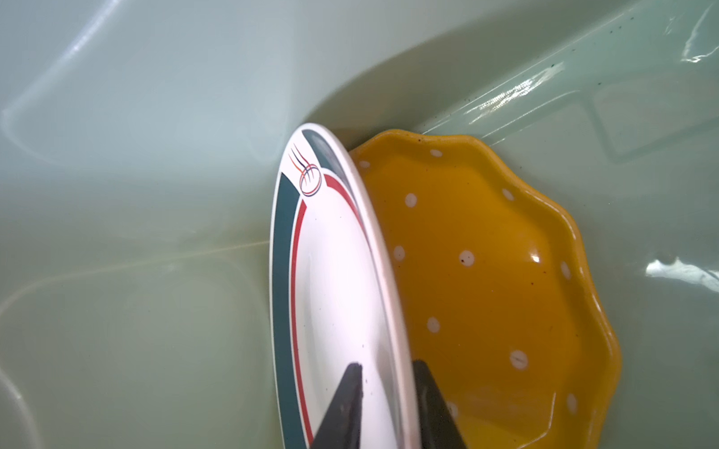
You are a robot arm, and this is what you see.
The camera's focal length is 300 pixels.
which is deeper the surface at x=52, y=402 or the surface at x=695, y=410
the surface at x=52, y=402

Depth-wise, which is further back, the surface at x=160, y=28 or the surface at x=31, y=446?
the surface at x=31, y=446

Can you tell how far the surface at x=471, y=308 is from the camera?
151 millimeters

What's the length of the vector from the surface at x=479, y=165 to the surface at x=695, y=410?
128 millimeters

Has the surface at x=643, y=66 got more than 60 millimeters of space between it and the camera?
yes

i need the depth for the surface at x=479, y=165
140 millimeters

